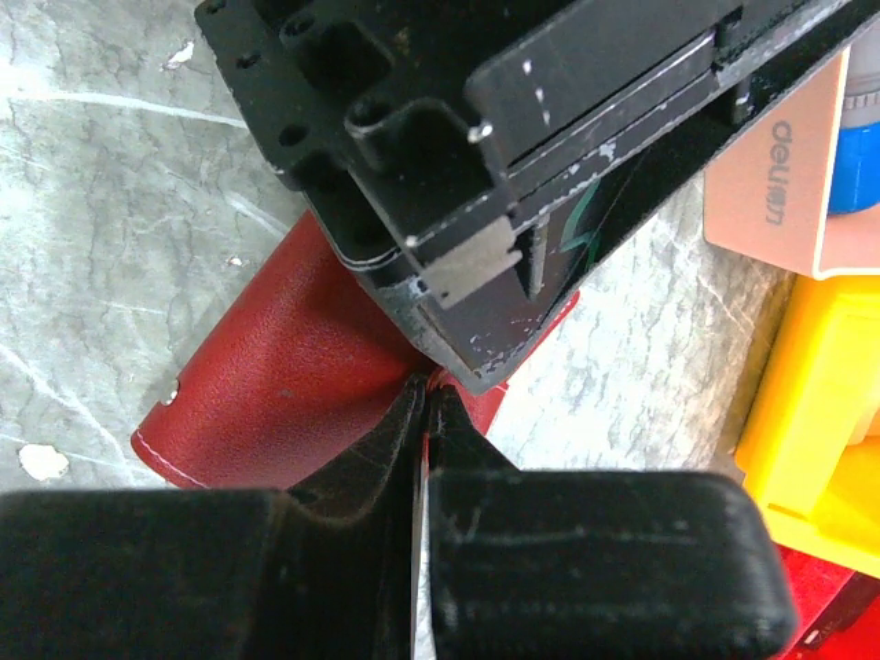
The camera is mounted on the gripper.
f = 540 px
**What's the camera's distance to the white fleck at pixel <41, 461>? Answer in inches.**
5.2 in

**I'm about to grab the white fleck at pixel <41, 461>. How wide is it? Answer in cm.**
1.1 cm

